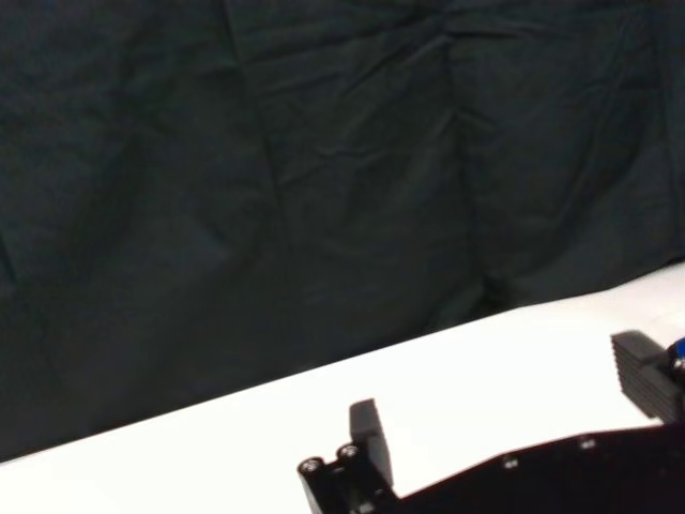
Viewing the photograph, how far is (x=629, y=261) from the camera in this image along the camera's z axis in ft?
1.955

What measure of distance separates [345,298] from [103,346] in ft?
0.656

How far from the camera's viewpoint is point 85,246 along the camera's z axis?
486 millimetres

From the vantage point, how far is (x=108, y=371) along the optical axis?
52.0cm

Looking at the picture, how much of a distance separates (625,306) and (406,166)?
0.219m

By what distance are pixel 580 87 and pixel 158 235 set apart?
14.40 inches

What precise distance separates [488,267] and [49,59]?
398mm

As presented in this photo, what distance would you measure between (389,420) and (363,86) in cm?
25.9

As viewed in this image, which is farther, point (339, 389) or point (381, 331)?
point (381, 331)

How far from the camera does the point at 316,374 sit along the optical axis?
559 millimetres

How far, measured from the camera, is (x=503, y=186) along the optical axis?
1.876ft

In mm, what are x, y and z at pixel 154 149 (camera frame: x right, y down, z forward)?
(-146, -89, 481)

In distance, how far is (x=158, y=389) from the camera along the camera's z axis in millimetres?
538

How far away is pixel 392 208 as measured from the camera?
550 mm

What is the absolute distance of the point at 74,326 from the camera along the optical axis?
501mm

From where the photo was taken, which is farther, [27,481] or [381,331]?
[381,331]

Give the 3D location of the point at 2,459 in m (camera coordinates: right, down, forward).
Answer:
(-0.282, 0.155, 0.525)

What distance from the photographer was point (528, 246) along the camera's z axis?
588mm

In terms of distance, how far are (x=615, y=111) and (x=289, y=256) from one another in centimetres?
30.4

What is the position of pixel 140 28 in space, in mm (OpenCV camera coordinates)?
(-147, -168, 455)

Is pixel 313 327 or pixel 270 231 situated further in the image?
pixel 313 327
